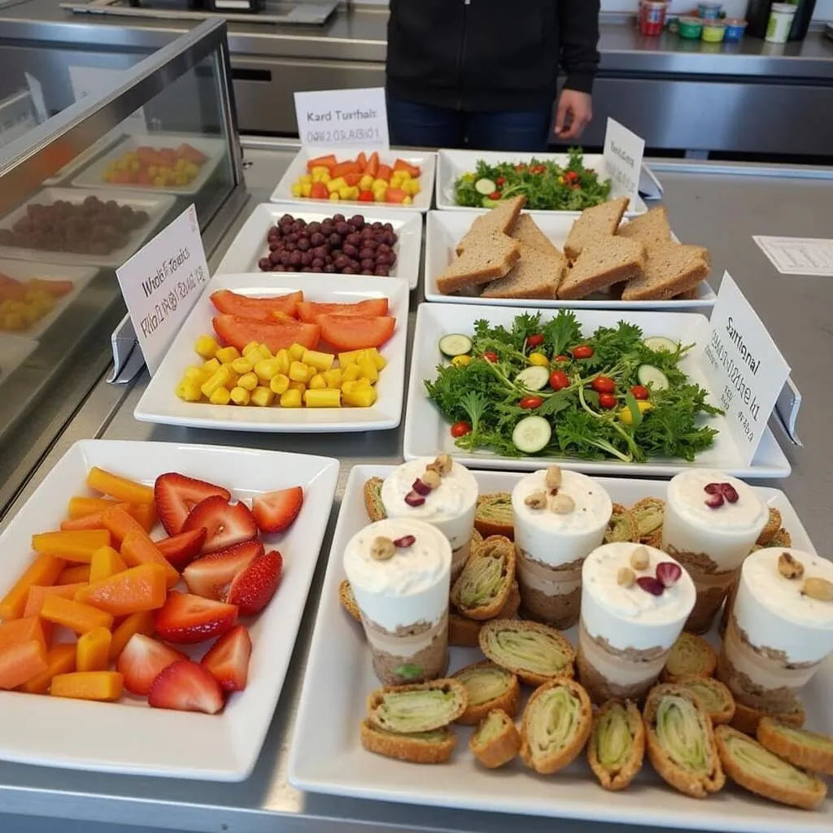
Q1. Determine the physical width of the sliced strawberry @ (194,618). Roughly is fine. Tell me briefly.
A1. About 31 mm.

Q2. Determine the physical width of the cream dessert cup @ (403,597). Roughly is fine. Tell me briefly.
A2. About 58 mm.

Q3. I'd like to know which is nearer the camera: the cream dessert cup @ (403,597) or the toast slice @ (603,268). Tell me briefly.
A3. The nearer one is the cream dessert cup.

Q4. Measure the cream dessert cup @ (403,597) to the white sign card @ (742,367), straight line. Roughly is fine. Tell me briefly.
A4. It comes to 369 mm.

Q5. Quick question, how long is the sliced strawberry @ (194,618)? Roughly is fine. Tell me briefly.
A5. Roughly 54 mm at its longest.

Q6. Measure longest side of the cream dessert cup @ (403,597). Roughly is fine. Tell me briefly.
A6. Around 100 mm, longest side.

